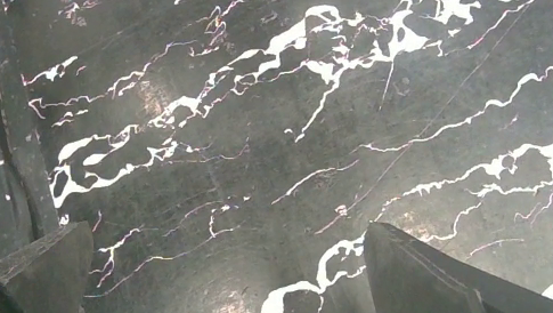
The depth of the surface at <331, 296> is 26.1 centimeters.
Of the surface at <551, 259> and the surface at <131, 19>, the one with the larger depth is the surface at <131, 19>.
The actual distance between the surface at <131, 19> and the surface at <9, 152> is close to 12.6 centimeters.
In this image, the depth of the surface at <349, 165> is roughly 28.2 centimeters.
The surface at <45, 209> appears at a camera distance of 31.1 centimeters.
